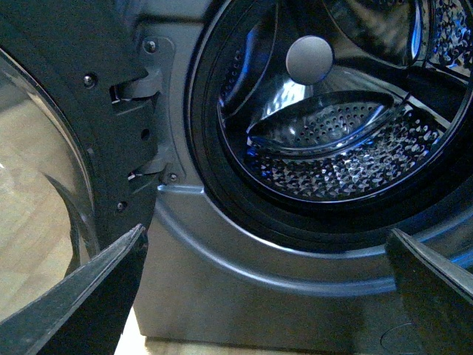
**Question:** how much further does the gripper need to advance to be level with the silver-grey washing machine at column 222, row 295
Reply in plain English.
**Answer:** Measured along the approach axis, the fingertips are short of the silver-grey washing machine at column 222, row 295 by 231 mm.

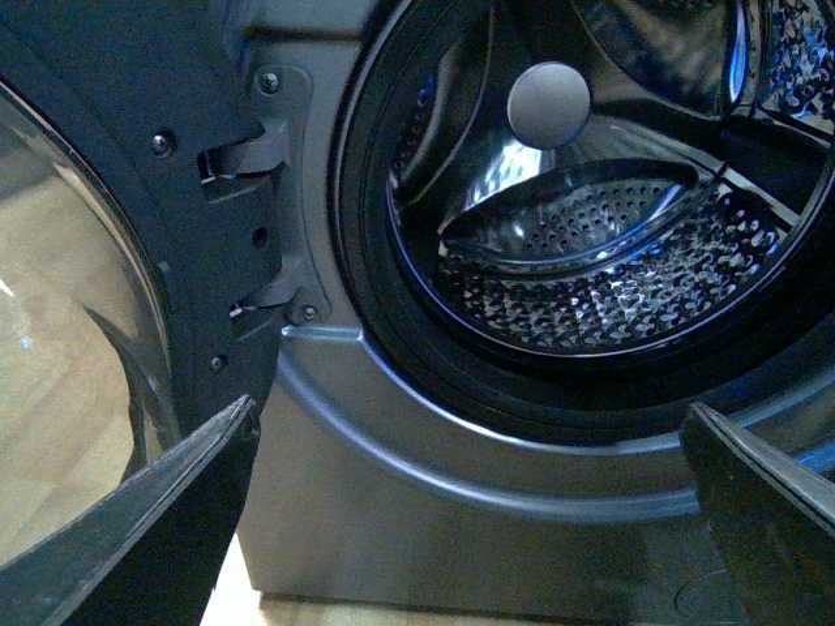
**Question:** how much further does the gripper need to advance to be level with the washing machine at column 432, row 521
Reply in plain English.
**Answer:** Measured along the approach axis, the fingertips are short of the washing machine at column 432, row 521 by 229 mm.

